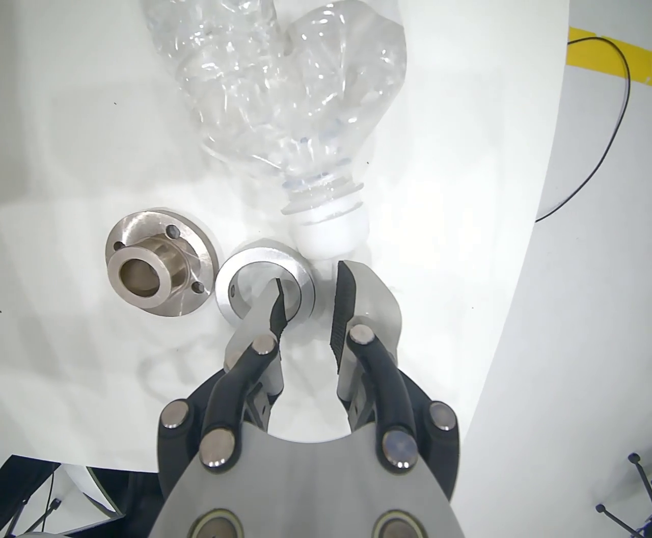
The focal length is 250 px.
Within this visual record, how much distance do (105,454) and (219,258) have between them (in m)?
0.212

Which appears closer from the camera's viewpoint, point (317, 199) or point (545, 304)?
point (317, 199)

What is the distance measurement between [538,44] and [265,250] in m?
0.163

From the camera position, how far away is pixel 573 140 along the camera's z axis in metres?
0.664

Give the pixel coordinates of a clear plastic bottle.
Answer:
[285,92]

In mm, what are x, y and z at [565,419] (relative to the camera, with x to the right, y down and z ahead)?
(1133, 697, 1060)

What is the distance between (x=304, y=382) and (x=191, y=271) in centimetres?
10.1

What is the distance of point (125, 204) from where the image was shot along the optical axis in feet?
0.410

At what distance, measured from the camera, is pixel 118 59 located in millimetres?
102

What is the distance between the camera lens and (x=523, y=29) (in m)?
0.099

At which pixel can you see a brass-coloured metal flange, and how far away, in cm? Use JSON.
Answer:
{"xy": [153, 260], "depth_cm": 11.4}

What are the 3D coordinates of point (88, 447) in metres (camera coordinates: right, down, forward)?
(-0.193, 0.150, 0.193)

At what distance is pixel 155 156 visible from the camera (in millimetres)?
117

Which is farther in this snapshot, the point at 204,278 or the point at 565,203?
the point at 565,203

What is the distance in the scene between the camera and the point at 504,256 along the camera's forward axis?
0.138 meters

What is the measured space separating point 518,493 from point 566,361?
0.894 metres

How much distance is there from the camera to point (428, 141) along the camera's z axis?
11.7cm

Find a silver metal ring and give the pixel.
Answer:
(229, 290)

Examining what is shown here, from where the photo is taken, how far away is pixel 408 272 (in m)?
0.141
